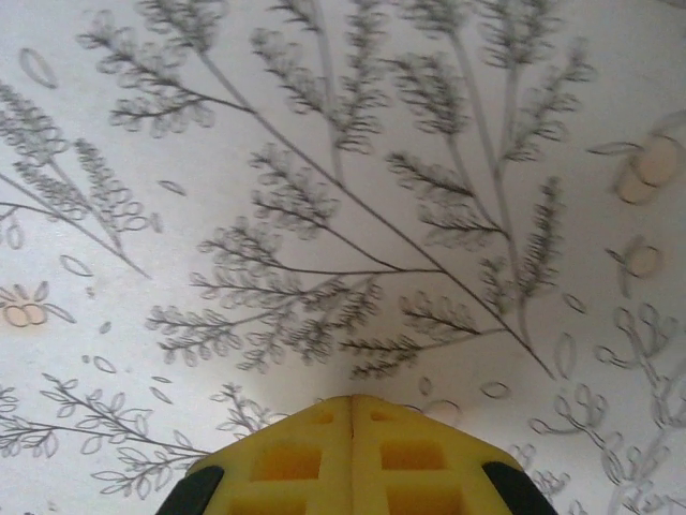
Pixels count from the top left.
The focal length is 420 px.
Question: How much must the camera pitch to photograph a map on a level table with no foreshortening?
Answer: roughly 20 deg

